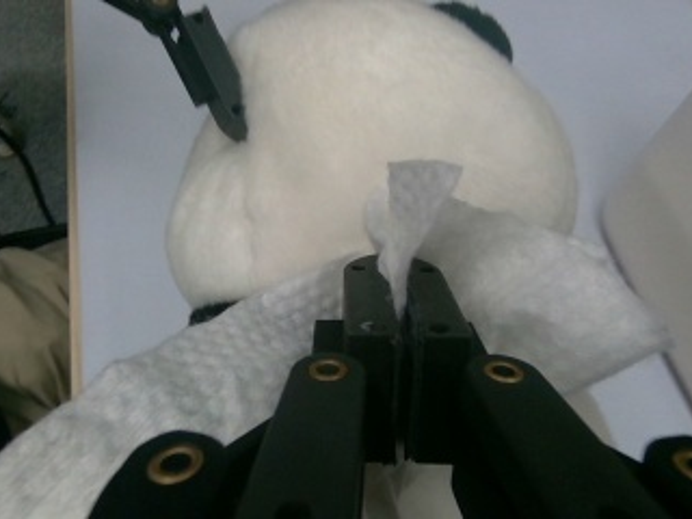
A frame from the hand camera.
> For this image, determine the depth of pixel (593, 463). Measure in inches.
About 2 inches
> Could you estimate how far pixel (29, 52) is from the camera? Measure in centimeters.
About 128 centimeters
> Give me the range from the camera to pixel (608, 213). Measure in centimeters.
About 28 centimeters
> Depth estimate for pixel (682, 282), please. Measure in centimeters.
About 24 centimeters
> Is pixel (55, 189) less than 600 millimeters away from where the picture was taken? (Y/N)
N
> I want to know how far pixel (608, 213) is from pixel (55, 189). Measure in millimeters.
About 1176 millimeters
